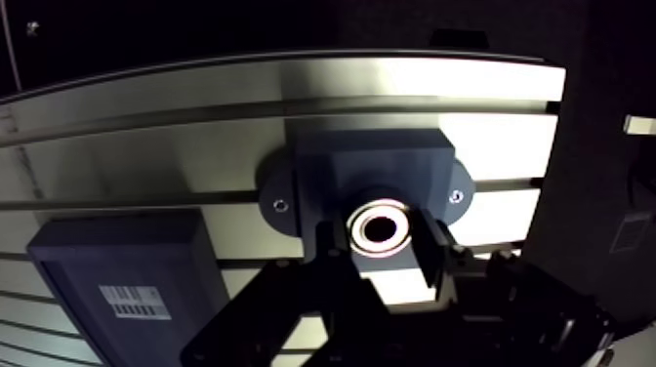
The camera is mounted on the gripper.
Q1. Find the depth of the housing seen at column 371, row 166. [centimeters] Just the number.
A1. 17.0

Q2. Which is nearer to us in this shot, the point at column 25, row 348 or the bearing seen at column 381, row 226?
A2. bearing seen at column 381, row 226

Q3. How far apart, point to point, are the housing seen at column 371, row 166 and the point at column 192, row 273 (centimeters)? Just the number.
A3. 13.7

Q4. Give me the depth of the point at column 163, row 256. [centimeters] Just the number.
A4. 19.1

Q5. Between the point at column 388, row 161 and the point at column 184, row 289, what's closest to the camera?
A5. point at column 388, row 161

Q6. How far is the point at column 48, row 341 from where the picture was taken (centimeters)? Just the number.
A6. 29.5

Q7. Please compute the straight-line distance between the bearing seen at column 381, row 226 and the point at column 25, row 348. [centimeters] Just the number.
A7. 42.7

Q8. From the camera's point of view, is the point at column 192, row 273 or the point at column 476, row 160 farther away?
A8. point at column 192, row 273

